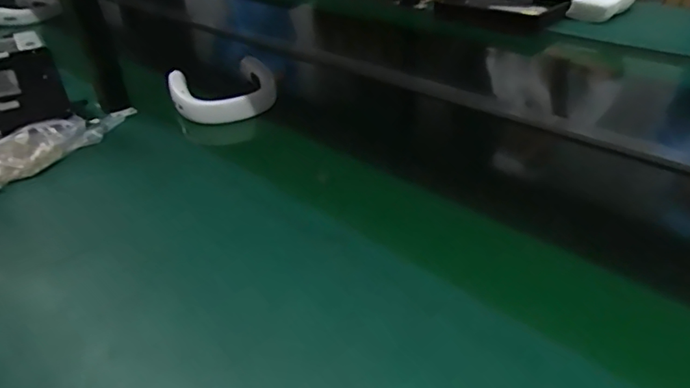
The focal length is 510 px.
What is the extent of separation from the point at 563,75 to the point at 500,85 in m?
0.300

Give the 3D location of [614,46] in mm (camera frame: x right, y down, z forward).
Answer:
(763, -419, 1442)

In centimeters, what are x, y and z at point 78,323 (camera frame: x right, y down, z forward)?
(-28.7, 14.0, 54.8)

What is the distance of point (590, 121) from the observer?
1.711 m

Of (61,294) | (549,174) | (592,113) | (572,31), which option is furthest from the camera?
(549,174)

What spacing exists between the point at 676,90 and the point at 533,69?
42.0 centimetres

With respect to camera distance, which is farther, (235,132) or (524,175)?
(524,175)

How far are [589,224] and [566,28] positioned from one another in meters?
0.859

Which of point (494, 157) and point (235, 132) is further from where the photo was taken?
point (494, 157)

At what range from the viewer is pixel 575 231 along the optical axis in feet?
6.321

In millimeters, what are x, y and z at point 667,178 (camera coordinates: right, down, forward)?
(1086, -54, 1714)

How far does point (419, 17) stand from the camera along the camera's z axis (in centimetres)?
146.7

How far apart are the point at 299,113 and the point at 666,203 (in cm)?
129.1

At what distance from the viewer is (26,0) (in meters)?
1.422

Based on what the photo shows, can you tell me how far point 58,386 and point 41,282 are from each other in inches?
7.08

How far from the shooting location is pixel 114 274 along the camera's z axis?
0.620 meters

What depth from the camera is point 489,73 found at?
1905mm

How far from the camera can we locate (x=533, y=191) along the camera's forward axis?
74.87 inches

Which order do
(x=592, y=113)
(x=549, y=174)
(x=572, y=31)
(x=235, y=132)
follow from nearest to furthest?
(x=235, y=132)
(x=572, y=31)
(x=592, y=113)
(x=549, y=174)

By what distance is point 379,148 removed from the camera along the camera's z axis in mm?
1653

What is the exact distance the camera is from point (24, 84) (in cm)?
80.7

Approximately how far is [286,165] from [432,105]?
78.0 cm

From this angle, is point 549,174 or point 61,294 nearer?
point 61,294
